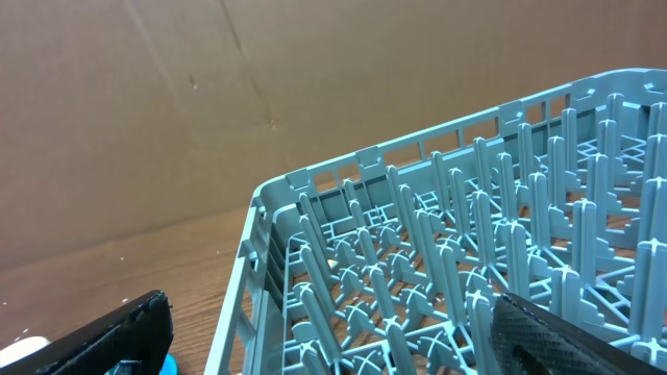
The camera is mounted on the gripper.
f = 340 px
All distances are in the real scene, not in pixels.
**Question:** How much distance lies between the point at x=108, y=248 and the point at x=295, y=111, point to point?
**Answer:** Looks like 48.5 cm.

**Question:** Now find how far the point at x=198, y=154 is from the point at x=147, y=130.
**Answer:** Looks like 9.6 cm.

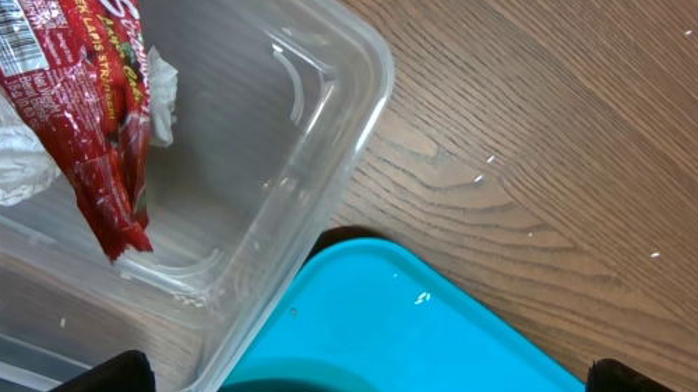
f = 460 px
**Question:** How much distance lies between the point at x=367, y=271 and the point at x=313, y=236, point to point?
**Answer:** Looks like 4.4 cm.

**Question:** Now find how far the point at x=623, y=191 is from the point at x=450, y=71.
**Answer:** Looks like 16.0 cm.

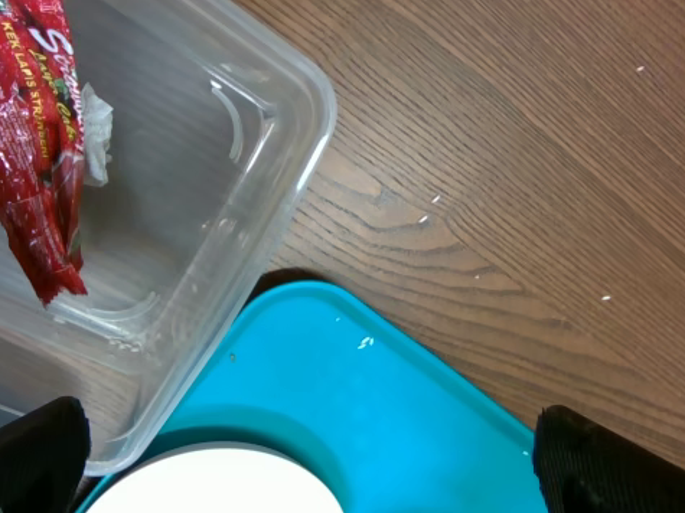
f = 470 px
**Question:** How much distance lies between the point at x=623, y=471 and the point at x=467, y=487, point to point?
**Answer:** Looks like 33.9 cm.

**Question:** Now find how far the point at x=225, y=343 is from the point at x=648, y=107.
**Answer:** Looks like 32.3 cm.

